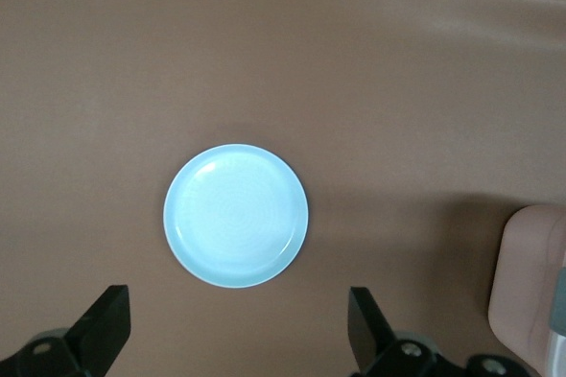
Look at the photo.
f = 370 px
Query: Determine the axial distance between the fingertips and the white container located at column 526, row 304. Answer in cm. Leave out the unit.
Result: 25.6
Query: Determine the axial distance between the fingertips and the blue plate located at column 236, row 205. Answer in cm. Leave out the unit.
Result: 32.9
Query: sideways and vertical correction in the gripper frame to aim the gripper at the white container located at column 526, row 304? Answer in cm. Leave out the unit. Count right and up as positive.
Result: 31.7, -12.1
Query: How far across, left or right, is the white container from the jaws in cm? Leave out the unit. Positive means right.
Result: 31.7
